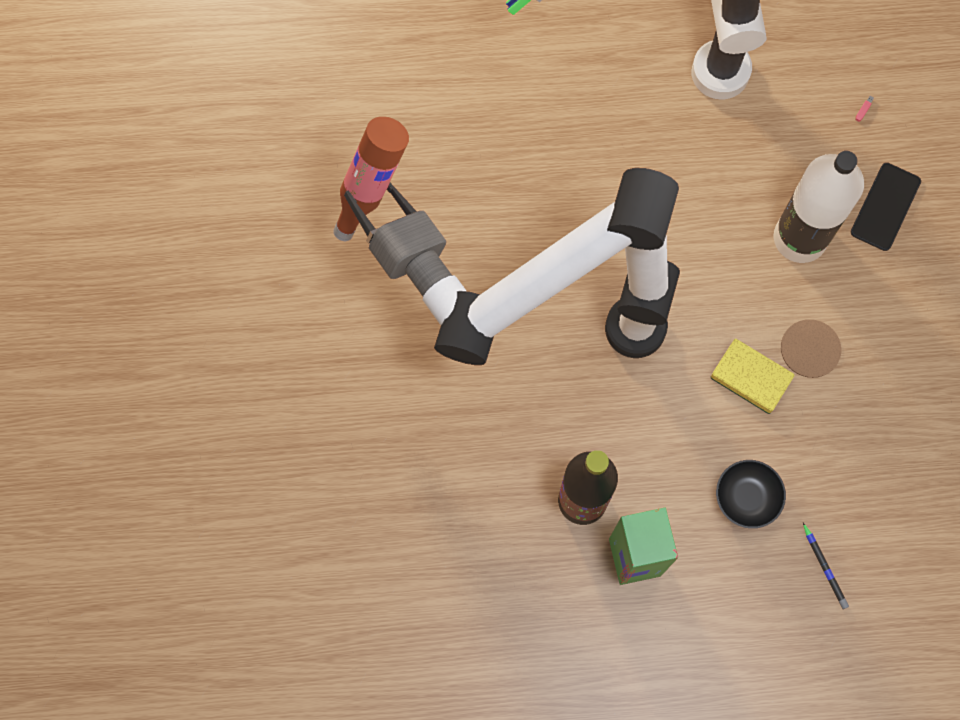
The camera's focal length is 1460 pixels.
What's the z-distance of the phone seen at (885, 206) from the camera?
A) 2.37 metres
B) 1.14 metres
A)
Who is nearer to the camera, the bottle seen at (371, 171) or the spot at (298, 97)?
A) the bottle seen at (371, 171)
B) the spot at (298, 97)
A)
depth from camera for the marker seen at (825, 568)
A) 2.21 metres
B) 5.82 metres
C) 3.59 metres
A)
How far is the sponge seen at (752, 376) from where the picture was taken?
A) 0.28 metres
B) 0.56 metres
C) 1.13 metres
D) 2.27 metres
D)
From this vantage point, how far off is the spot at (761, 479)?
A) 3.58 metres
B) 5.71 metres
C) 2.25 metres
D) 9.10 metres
C)
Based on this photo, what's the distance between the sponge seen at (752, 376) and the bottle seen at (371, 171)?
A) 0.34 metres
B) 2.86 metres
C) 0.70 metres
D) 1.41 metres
C)
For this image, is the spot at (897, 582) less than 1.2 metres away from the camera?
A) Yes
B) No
B)
